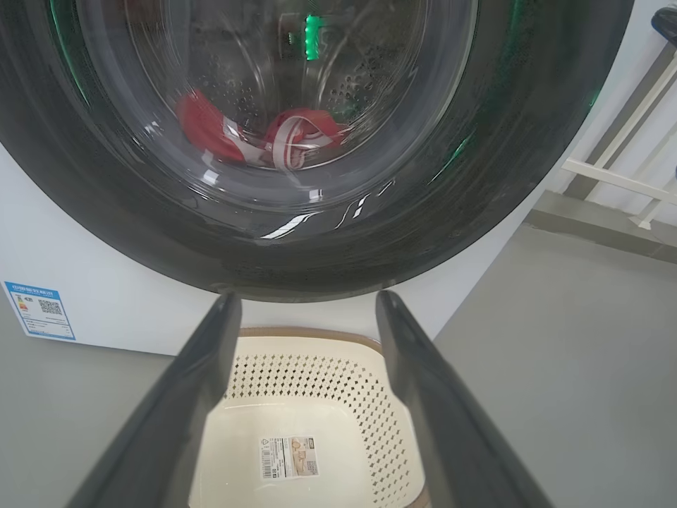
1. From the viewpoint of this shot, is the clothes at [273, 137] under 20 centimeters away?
no
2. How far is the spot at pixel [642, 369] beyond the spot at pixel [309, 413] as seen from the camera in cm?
roughly 31.3 centimeters
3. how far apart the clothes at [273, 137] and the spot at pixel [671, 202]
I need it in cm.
roughly 146.8 centimeters
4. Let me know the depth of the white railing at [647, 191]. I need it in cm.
roughly 119.8 centimeters
